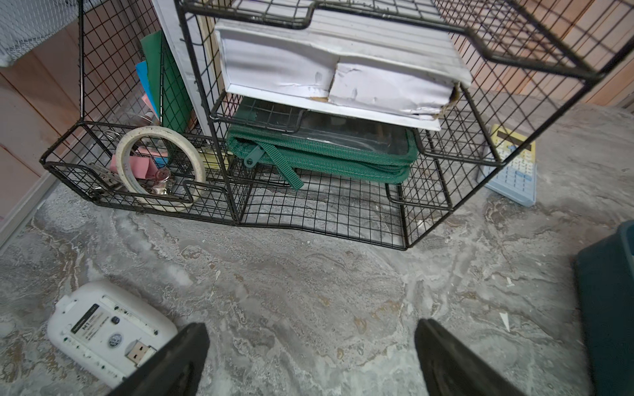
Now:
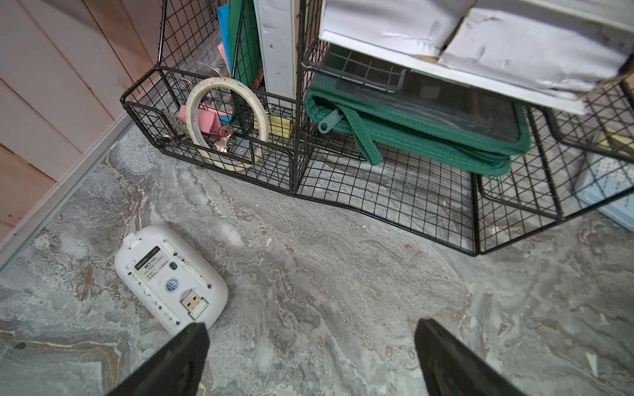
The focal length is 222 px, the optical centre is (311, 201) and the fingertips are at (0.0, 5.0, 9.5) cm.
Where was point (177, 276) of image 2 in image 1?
[120, 330]
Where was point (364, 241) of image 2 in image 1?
[309, 256]
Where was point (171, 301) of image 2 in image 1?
[115, 357]
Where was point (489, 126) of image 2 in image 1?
[389, 142]
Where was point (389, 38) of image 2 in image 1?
[284, 87]
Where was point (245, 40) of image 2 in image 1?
[170, 89]
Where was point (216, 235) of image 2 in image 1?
[163, 278]
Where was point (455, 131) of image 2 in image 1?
[357, 152]
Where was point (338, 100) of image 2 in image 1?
[256, 139]
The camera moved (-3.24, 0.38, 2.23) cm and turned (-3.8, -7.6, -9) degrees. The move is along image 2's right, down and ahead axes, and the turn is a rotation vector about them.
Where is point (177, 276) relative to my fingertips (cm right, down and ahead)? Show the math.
In image 1: (120, 330)
Lens distortion: small
With the camera's turn undone = (120, 330) rotated by (3.8, 7.6, 9) degrees = (157, 275)
Shift in x = 157 - 177 = -20 px
Pixels from centre = 157 - 311 = -154 px
Depth = (focal length × move right - pixels from centre × move ahead) / shift = (222 × (-3.24) - (-154) × 2.23) / (-20) = (-719.28 - (-343.42)) / (-20) = -375.86 / (-20) = 18.8 cm
Right of the camera ≈ -11.4 cm
Down from the camera ≈ 5.9 cm
Offset = (right, down, depth) - fingertips = (-11.4, 5.9, 18.8) - (0.0, 5.0, 9.5) = (-11.4, 0.9, 9.3) cm
Between the fingers? no
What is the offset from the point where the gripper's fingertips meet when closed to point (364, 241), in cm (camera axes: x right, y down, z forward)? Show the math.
In image 1: (309, 256)
Lens distortion: small
With the camera's turn undone = (309, 256) rotated by (3.8, 7.6, 9) degrees = (331, 242)
Shift in x = 331 - 364 = -33 px
Pixels from centre = 331 - 311 = 20 px
Depth = (focal length × move right - pixels from centre × move ahead) / shift = (222 × (-3.24) - 20 × 2.23) / (-33) = (-719.28 - 44.6) / (-33) = -763.88 / (-33) = 23.1 cm
Right of the camera ≈ 5.5 cm
Down from the camera ≈ 3.9 cm
Offset = (right, down, depth) - fingertips = (5.5, 3.9, 23.1) - (0.0, 5.0, 9.5) = (5.5, -1.1, 13.6) cm
Between the fingers? no
